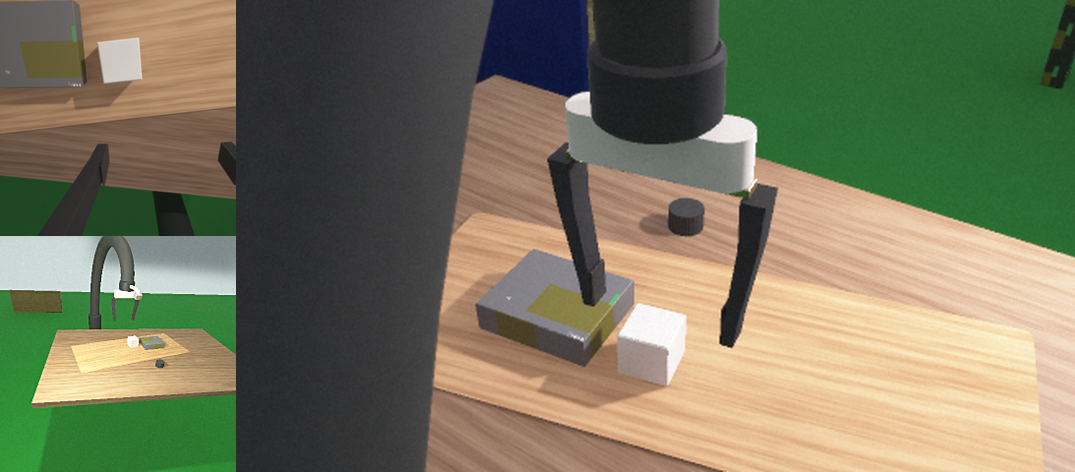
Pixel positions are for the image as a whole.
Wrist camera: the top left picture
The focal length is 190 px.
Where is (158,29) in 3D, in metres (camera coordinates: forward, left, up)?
(0.226, -0.050, 0.108)

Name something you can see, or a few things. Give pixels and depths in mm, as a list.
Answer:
- box (32, 43): 213 mm
- cube (120, 60): 201 mm

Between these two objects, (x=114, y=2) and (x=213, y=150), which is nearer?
(x=114, y=2)

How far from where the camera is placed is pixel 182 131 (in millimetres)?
280

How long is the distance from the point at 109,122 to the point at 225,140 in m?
0.18

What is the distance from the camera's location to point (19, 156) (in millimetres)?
316

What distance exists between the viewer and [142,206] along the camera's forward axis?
1343mm

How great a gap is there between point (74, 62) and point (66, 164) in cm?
17.7

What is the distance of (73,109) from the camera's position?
27.4 centimetres

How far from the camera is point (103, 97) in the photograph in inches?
10.40

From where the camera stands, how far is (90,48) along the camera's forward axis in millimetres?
240

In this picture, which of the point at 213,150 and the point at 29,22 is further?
the point at 213,150

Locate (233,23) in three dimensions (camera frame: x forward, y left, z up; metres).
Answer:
(0.218, -0.139, 0.114)

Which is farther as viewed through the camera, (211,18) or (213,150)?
(213,150)

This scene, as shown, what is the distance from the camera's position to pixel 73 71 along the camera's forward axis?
22.3 cm

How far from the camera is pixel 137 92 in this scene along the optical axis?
0.846 feet

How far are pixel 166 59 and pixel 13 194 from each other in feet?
4.95

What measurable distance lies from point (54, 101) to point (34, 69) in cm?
5.7
